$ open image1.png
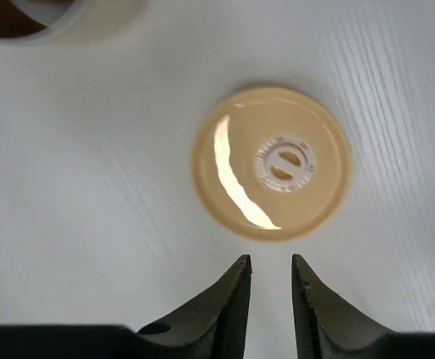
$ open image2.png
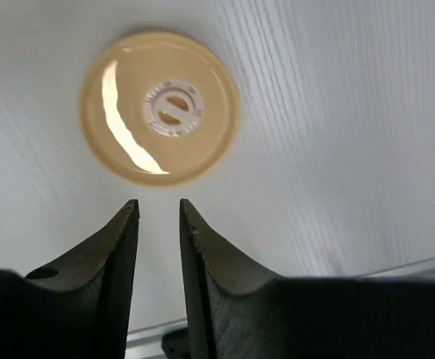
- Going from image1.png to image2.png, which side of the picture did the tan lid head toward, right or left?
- Left.
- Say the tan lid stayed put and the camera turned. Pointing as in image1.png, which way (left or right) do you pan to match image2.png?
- Right.
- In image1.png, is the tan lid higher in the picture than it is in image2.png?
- No.
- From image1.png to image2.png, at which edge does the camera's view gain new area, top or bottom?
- Bottom.
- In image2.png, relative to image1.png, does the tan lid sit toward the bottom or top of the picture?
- Top.
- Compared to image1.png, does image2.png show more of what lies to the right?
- Yes.
